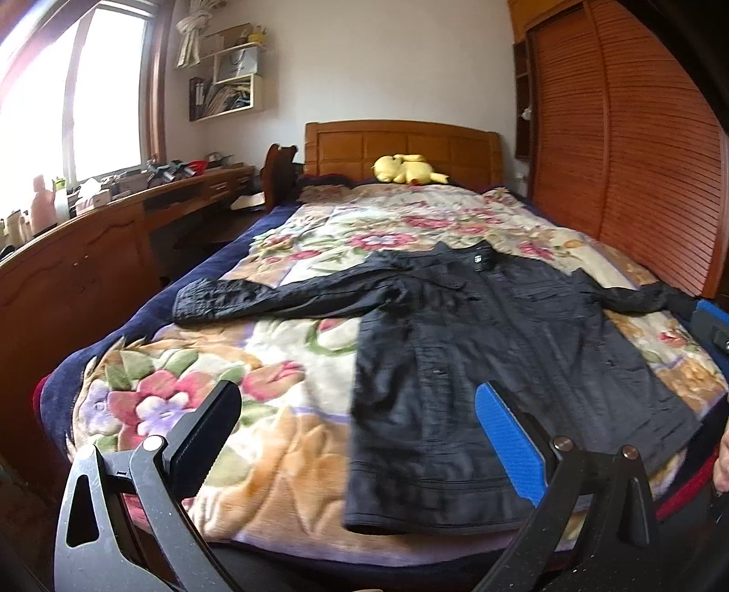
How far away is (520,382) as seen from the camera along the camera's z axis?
0.287m

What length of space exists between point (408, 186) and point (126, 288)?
1.545 metres

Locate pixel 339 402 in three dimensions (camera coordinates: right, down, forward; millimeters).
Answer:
(-20, 105, 299)

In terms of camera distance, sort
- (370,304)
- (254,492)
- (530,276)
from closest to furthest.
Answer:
(254,492)
(370,304)
(530,276)

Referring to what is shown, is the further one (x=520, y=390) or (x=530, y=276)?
(x=530, y=276)

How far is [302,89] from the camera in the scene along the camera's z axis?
1.514 meters

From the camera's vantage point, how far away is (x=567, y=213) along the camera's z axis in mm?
1135

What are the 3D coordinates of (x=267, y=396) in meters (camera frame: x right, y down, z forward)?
(-0.102, 0.102, 0.299)

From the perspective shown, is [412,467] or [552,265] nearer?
[412,467]

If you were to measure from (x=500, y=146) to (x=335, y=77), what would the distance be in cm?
127.8

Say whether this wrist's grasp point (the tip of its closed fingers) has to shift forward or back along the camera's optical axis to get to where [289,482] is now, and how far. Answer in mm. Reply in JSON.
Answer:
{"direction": "forward", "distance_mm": 60}

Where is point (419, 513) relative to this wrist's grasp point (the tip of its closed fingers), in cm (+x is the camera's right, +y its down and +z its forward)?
(4.5, 11.1, 2.5)

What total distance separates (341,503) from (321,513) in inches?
0.70

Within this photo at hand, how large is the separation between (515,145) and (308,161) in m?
1.537

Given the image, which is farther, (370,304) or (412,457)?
(370,304)

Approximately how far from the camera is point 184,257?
1226 millimetres

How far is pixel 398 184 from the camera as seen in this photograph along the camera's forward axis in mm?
1590

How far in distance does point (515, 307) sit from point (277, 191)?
3.974ft

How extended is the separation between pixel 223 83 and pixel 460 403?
2.208 m

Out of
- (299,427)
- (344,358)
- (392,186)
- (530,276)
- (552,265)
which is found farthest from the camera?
(392,186)

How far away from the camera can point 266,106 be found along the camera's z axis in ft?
5.163

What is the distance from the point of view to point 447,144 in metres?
1.640

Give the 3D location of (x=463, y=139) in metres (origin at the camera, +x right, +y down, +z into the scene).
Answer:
(0.746, -1.183, 1.618)

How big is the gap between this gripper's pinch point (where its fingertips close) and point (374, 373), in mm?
203

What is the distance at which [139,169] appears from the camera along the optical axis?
1.070m

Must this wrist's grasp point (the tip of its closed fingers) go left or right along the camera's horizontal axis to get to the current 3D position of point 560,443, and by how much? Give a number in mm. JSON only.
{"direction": "right", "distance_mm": 62}

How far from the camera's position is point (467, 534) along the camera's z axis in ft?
0.465
